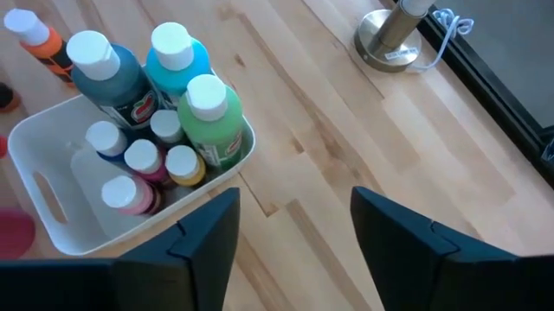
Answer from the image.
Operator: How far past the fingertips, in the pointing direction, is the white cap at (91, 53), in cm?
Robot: 10.5 centimetres.
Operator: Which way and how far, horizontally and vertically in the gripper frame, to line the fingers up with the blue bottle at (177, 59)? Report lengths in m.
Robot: 0.082 metres to the left, 0.048 metres up.
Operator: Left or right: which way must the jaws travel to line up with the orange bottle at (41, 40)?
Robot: Left.
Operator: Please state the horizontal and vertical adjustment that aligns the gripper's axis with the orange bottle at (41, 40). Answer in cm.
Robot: 24.4 centimetres to the left, 6.3 centimetres up.
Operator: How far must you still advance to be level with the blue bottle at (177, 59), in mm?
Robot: 120 millimetres.
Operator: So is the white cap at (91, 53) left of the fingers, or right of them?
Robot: Left.
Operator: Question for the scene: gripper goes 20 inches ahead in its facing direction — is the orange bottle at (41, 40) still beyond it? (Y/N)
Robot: N.
